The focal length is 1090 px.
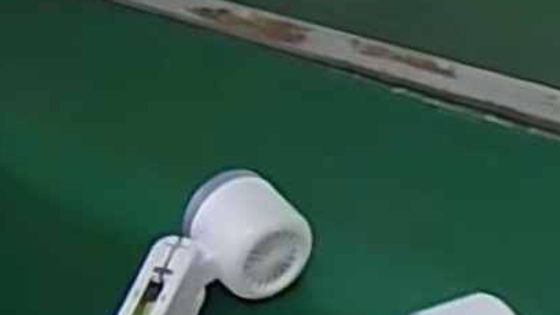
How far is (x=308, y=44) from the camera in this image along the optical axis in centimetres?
83.4

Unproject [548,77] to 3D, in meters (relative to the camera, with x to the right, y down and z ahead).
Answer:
(0.192, -0.058, 0.796)

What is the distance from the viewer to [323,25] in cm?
87.2

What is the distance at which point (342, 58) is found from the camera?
818mm

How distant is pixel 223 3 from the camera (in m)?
0.911

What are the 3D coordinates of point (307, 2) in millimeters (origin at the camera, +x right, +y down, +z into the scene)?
(23, -130, 916)

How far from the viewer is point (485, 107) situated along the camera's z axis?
0.762 metres

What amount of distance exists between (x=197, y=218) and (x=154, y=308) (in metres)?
0.071

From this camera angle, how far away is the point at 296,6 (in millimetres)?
912

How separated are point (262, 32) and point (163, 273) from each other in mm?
317

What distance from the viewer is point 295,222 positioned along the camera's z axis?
0.621m

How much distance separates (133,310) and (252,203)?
0.092 meters

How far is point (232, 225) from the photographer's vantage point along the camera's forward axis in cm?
60.7

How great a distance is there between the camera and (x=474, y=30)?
33.70 inches

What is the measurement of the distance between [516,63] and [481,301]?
319 millimetres

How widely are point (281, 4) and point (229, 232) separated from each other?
35.2 centimetres

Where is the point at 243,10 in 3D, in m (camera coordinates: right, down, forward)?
(-0.030, -0.121, 0.896)
